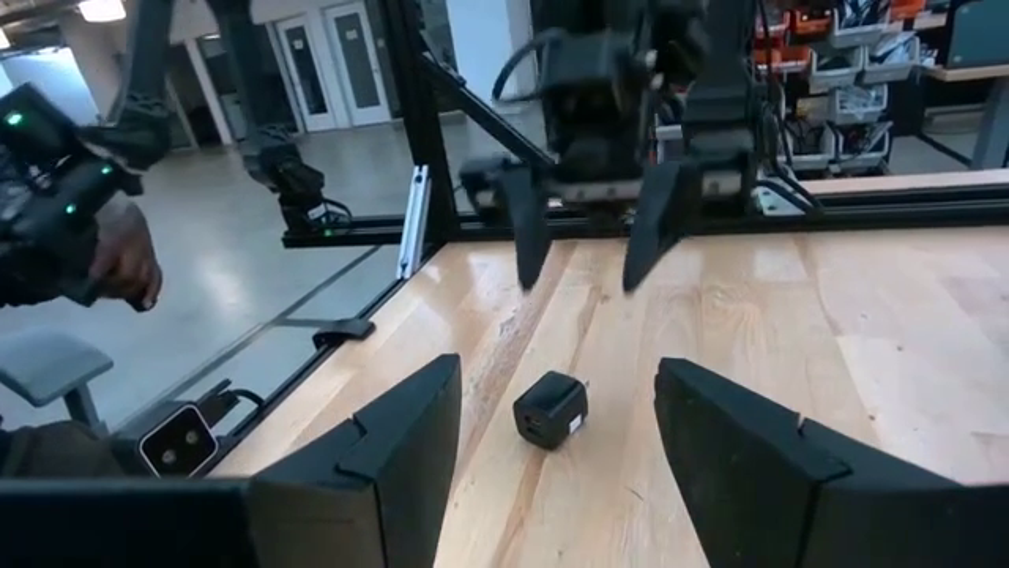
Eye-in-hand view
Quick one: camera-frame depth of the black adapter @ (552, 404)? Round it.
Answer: approximately 12 inches
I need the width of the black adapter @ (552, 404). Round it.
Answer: approximately 2 inches
